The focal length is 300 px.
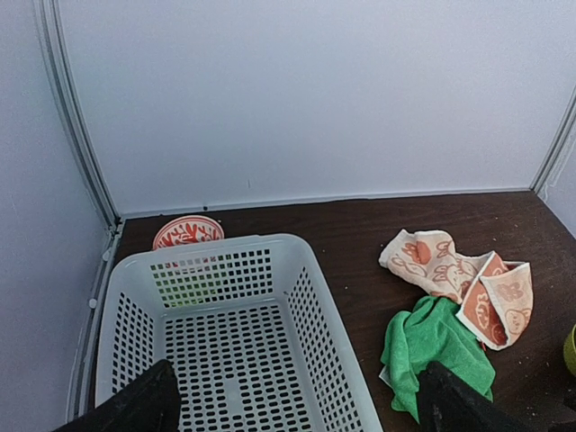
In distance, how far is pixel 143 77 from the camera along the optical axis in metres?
0.420

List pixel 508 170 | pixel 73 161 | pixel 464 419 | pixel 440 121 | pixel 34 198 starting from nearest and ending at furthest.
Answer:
pixel 464 419 → pixel 34 198 → pixel 73 161 → pixel 440 121 → pixel 508 170

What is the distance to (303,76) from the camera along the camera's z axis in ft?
1.554

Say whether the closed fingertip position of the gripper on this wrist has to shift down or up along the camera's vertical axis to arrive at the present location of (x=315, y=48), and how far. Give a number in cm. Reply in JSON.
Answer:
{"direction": "up", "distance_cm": 34.5}

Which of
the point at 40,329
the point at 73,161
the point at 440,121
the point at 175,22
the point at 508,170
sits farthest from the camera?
the point at 508,170

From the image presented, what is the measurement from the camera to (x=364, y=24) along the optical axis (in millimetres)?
422

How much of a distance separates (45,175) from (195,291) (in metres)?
0.306

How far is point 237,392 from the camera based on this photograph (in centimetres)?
33.7

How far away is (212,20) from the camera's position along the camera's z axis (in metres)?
0.384

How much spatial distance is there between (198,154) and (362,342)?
0.431 m

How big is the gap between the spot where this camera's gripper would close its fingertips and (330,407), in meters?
0.254

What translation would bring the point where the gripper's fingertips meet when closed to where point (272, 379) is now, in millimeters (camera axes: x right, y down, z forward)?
(-31, 145, 261)

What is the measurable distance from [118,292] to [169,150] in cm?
29.6

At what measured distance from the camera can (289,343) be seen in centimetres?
39.3

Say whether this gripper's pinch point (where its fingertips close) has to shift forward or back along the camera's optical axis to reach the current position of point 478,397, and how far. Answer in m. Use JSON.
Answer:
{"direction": "back", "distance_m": 0.030}

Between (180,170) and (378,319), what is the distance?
0.447 meters

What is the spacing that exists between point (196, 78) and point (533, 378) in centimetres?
74.0

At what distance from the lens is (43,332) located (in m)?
0.310

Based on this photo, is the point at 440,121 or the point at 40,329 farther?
the point at 440,121

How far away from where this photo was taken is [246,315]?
42.2 centimetres

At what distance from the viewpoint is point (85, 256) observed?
1.565ft

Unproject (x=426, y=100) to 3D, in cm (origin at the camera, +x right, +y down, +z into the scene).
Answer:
(26.2, -25.0, 53.4)

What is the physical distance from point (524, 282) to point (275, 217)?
488 mm

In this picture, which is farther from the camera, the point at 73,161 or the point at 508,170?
the point at 508,170

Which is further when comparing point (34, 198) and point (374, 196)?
point (374, 196)

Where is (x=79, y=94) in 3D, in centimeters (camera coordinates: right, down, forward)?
(-37.9, -23.0, 40.4)

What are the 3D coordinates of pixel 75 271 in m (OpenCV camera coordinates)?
(-0.388, 0.082, 0.433)
